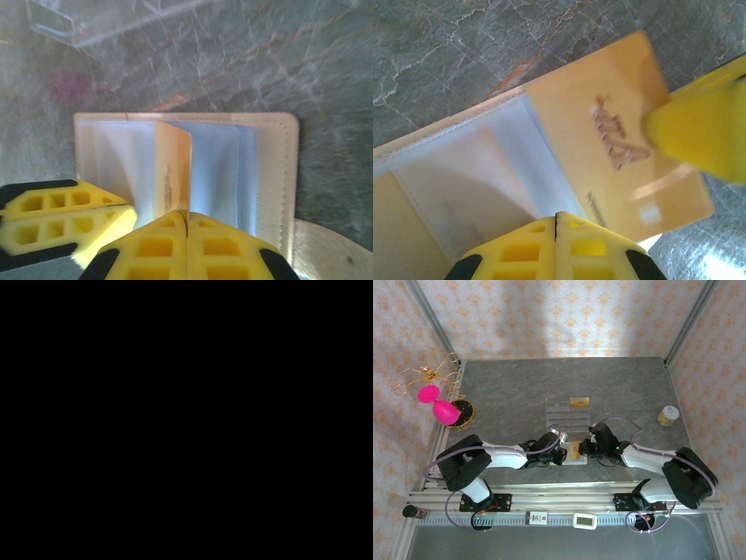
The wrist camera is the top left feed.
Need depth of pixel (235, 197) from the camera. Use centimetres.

10 centimetres

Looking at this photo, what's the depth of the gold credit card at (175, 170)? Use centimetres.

12 centimetres

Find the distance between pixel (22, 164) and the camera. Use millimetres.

292 millimetres

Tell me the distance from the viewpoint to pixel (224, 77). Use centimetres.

10 centimetres

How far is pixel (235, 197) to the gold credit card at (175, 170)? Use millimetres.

33 millimetres

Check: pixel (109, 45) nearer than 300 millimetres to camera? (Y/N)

Y

